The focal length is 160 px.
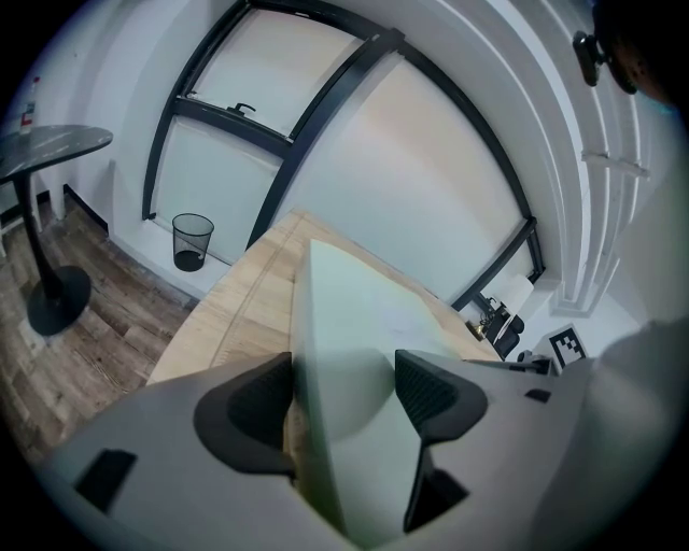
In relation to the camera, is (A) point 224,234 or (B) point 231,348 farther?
(A) point 224,234

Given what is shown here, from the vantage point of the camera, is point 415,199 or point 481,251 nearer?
point 415,199

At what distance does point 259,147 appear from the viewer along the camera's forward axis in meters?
0.620

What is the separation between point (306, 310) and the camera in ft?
0.340

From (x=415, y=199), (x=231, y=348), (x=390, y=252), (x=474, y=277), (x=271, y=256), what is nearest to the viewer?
(x=231, y=348)

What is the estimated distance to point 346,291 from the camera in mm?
128

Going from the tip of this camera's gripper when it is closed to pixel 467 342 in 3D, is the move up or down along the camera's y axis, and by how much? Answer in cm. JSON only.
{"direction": "down", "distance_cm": 19.2}

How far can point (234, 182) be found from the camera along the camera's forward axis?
27.35 inches

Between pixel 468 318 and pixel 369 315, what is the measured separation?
185.4 centimetres

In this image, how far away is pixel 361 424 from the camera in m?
0.066

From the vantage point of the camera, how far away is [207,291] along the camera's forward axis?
0.745 metres

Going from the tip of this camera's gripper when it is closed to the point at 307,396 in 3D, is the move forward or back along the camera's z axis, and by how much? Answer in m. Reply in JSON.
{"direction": "back", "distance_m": 0.041}

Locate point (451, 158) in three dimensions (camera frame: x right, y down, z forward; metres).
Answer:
(0.604, -0.671, 0.710)

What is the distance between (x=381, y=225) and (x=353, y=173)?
12.71 inches

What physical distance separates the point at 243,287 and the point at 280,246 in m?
0.117

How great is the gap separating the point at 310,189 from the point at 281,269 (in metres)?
0.721

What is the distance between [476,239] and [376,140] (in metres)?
0.961

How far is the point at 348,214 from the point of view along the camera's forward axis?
0.856m

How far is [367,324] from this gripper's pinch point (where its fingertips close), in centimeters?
2.1

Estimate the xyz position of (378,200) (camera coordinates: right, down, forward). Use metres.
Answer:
(0.178, -0.411, 0.827)

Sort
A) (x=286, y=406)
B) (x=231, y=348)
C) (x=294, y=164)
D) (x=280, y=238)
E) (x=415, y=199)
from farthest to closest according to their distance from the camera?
(x=415, y=199) > (x=294, y=164) > (x=280, y=238) > (x=231, y=348) > (x=286, y=406)

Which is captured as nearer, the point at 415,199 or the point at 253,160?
the point at 253,160

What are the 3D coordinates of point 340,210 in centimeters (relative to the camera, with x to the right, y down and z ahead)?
(-2.6, -35.6, 84.1)

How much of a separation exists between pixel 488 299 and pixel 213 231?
92.10 inches

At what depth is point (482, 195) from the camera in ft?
2.702

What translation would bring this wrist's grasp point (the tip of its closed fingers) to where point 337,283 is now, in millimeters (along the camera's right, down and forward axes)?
(-14, -48, 18)

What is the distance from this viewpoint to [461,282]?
3.909 feet
